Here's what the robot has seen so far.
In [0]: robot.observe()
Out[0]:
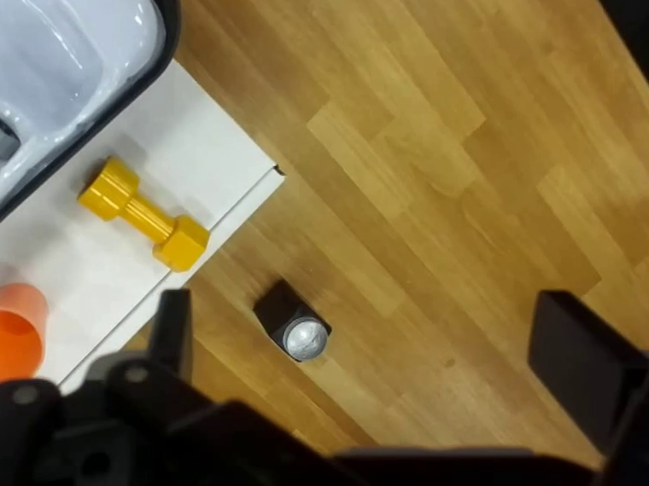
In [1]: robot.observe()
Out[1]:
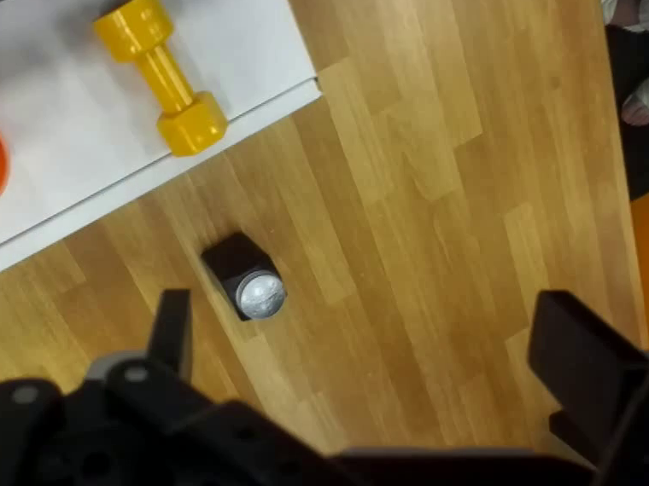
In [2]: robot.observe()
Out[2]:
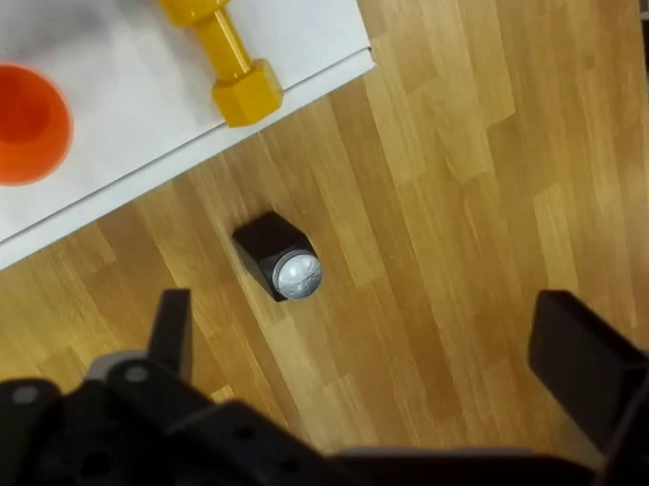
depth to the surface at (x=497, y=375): 59 cm
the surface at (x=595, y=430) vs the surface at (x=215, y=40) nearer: The surface at (x=595, y=430)
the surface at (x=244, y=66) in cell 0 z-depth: 44 cm
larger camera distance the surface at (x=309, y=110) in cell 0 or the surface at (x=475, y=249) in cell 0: The surface at (x=475, y=249) in cell 0
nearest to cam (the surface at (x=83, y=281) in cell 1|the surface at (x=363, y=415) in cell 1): The surface at (x=83, y=281) in cell 1
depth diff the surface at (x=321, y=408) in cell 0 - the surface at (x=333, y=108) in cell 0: 7 cm
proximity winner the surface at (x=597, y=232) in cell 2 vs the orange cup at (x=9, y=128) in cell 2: The orange cup at (x=9, y=128) in cell 2
